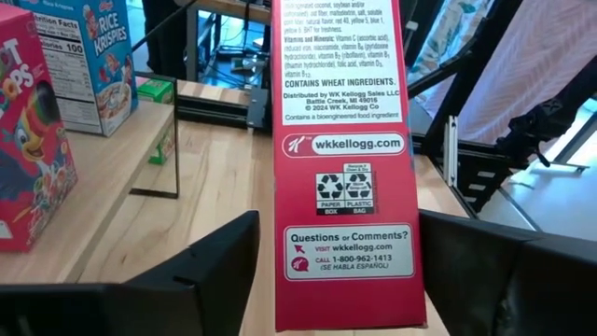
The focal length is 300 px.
Input: The spot at pixel (x=376, y=310) is it farther from camera than the spot at pixel (x=578, y=30)?
[A] Yes
[B] No
Output: B
Input: Need the farther of the spot at pixel (x=539, y=138) and the spot at pixel (x=319, y=53) from the camera.
[A] the spot at pixel (x=539, y=138)
[B] the spot at pixel (x=319, y=53)
Output: A
Input: Estimate how far from the lens the spot at pixel (x=277, y=107) is.
[A] 6 centimeters
[B] 26 centimeters
[C] 16 centimeters
[D] 10 centimeters
Output: D
Input: How do the spot at pixel (x=306, y=34) and the spot at pixel (x=499, y=200) compare, which is closer to the camera?
[A] the spot at pixel (x=499, y=200)
[B] the spot at pixel (x=306, y=34)
Output: B
Input: How far is the spot at pixel (x=578, y=30) located from the spot at pixel (x=319, y=53)?
[A] 285 centimeters
[B] 196 centimeters
Output: A
